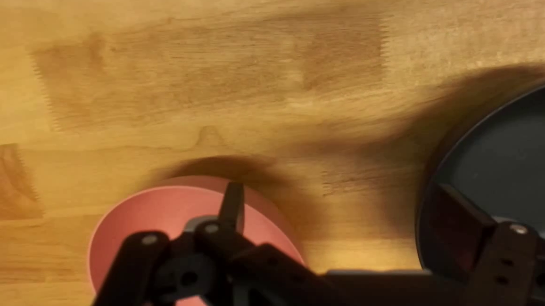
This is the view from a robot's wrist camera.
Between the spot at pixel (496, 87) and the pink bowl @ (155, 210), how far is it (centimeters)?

27 cm

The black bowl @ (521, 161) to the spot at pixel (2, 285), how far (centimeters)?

51 cm

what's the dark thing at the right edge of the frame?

It's a round, dark bowl-like container, only partly in view.

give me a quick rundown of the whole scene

The camera looks down at a light brown wooden surface with a pink bowl at the lower left and a dark round container at the right. Black gripper parts reach in along the bottom edge, partly covering both. The rest of the surface is mostly clear apart from shadows.

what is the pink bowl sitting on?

The pink bowl is sitting on a wooden surface.

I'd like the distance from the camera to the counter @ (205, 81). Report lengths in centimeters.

26 cm

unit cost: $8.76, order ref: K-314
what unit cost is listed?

$8.76

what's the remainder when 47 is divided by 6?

5

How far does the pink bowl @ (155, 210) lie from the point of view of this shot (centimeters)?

29 cm

